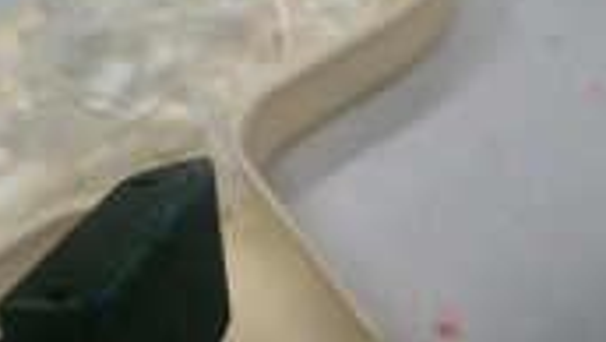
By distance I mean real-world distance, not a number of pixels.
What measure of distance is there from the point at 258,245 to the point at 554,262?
0.061m

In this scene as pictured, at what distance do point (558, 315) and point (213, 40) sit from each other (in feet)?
0.314

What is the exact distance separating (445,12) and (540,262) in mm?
69

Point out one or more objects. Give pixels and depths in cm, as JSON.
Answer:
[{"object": "shreds", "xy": [156, 33], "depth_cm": 18.1}]

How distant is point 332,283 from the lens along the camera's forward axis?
0.499 feet

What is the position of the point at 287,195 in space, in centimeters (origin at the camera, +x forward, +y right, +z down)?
(17.1, -0.3, 0.6)

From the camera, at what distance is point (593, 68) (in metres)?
0.169

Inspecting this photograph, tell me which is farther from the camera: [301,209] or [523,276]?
[301,209]

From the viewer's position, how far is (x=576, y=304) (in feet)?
0.446

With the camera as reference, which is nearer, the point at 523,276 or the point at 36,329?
the point at 36,329

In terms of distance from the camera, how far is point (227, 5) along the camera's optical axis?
182 millimetres

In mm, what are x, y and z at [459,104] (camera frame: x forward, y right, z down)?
(173, 36, -15)

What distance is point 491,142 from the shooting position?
164mm

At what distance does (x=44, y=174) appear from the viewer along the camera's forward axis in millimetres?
183

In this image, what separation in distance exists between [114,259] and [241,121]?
8.4cm

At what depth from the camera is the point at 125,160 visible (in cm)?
17.6

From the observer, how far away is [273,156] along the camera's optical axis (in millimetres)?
176
